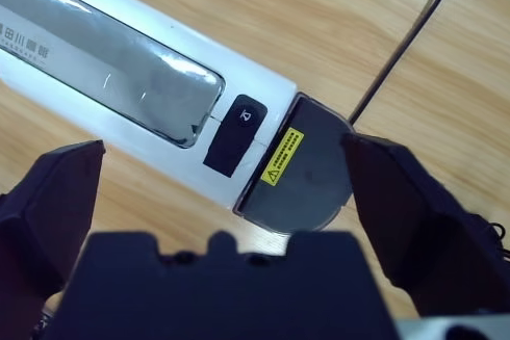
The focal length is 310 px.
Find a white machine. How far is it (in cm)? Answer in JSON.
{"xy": [181, 102], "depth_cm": 18.6}
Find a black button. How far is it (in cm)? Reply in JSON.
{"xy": [240, 123], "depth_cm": 18.6}
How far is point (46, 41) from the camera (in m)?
0.189
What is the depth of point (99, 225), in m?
0.416
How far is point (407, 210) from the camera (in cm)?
8.4
